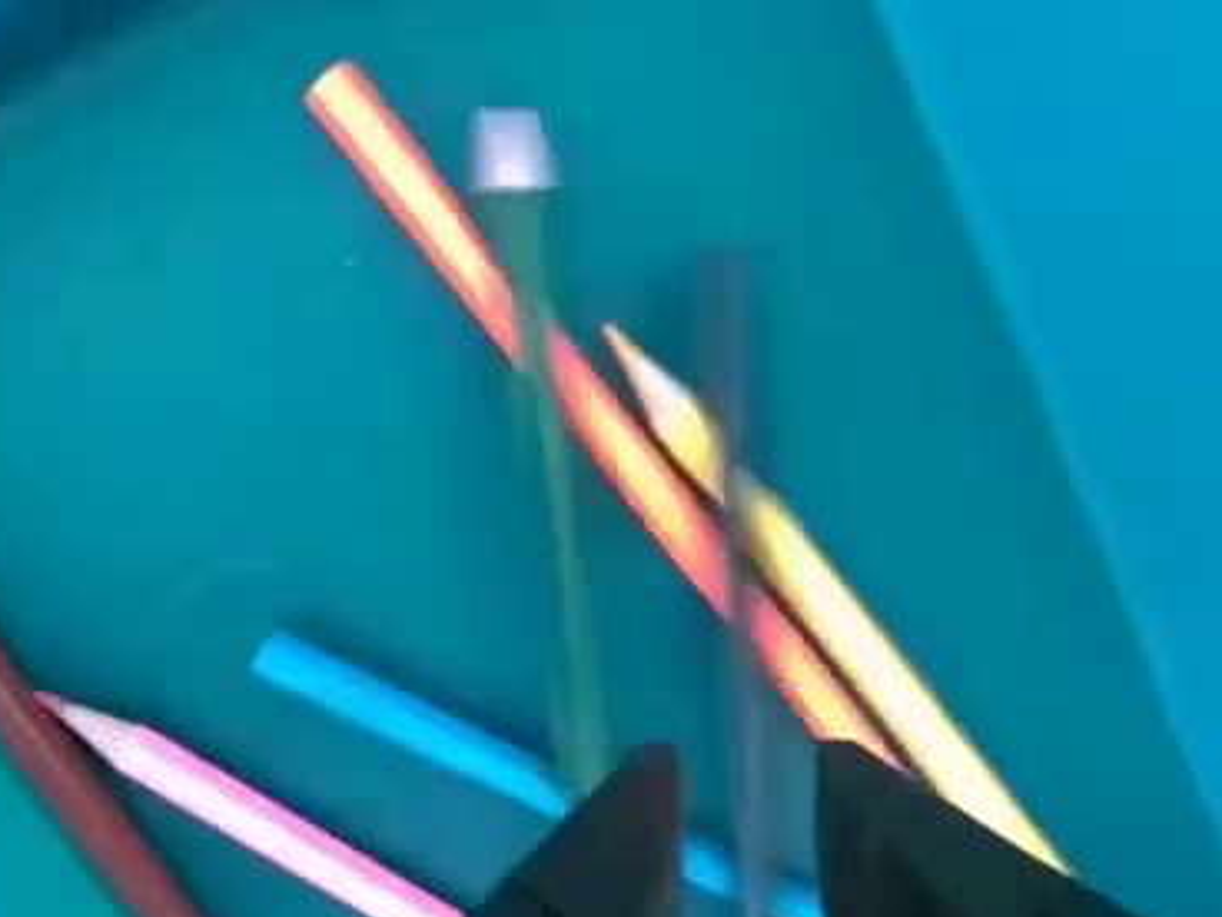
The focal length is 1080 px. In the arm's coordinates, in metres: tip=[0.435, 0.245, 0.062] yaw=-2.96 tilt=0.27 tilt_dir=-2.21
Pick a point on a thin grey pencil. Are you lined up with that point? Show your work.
Thin grey pencil: at (735, 599)
Spot straight below the gripper: (651, 676)
Error right in the picture ≈ 0.011 m
Error up in the picture ≈ 0.012 m
Picture right, in the arm's axes = (cos(yaw), sin(yaw)) = (cos(-2.96), sin(-2.96)) = (-0.984, -0.181)
Picture up, in the arm's axes = (-sin(yaw), cos(yaw)) = (0.181, -0.984)
Move = error right × picture right + error up × picture up = 0.011 × (-0.984, -0.181) + 0.012 × (0.181, -0.984) = (-0.009, -0.014) m
Goal = tip + move = (0.435, 0.245) + (-0.009, -0.014) = (0.426, 0.231) m
Distance to move = √((-0.009)² + (-0.014)²) = 0.017 m
Lined up (within 0.02 m)? 0.017 < 0.02, so yes
